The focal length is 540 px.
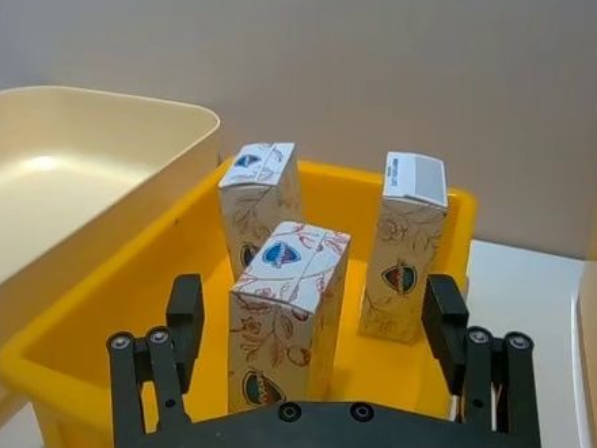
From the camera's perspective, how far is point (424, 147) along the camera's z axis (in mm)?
426

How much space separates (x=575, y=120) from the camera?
1.242ft

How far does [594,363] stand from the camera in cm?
29.7

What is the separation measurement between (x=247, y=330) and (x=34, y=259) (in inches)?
4.94

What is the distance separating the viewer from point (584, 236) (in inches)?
16.47

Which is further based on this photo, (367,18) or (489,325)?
(367,18)

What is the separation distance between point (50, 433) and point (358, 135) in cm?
30.7

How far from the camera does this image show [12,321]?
262 millimetres

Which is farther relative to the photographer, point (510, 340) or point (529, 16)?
point (529, 16)

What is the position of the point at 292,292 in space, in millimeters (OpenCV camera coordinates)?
(-2, 26, 209)

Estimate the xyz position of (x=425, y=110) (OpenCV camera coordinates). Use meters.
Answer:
(0.098, -0.088, 0.411)

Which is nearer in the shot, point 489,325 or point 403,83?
point 489,325

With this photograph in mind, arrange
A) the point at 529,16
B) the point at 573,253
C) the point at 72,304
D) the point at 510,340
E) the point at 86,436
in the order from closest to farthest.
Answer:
the point at 510,340
the point at 86,436
the point at 72,304
the point at 529,16
the point at 573,253

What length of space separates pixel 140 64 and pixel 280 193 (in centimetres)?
26.5

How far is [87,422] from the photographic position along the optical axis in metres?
0.197

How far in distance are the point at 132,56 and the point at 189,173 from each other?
0.156 metres

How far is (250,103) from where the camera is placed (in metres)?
0.460

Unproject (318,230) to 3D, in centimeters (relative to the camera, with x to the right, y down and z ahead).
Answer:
(0.9, 0.2, 25.0)

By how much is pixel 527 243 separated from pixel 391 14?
21.3 centimetres

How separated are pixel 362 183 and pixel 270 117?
128 mm

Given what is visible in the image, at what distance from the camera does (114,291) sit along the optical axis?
0.909 ft

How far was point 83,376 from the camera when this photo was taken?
0.870 ft

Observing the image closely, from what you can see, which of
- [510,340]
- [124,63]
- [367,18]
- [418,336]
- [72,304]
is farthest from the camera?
[124,63]
